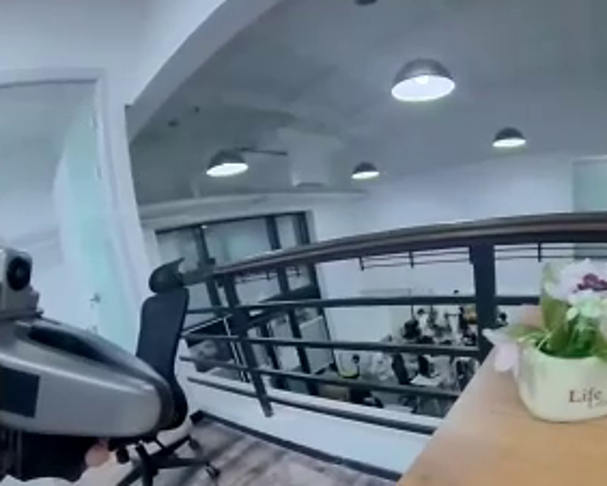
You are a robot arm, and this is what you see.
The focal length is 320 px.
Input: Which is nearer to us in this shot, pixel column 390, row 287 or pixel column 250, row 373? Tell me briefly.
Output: Pixel column 250, row 373, by the look of it.
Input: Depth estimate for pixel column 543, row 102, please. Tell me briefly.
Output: Close to 4.27 m.
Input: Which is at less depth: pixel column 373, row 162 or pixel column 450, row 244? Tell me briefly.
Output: Pixel column 450, row 244, I think.
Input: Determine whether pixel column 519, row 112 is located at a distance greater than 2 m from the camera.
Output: yes
